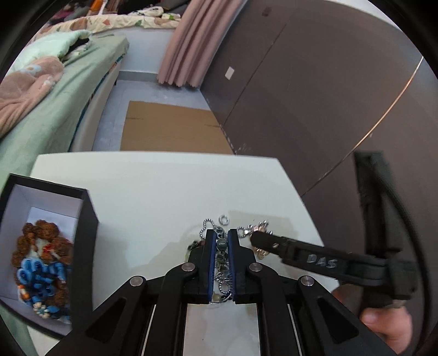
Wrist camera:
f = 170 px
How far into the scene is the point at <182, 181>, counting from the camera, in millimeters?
approx. 209 millimeters
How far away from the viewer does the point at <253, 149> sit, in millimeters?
approx. 877 millimeters
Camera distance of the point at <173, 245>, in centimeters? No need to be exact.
approx. 16 centimeters
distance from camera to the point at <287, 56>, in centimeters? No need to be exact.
approx. 60 centimeters
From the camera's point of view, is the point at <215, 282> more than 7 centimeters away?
yep
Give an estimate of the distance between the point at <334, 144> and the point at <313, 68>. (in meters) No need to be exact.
approx. 0.36 meters
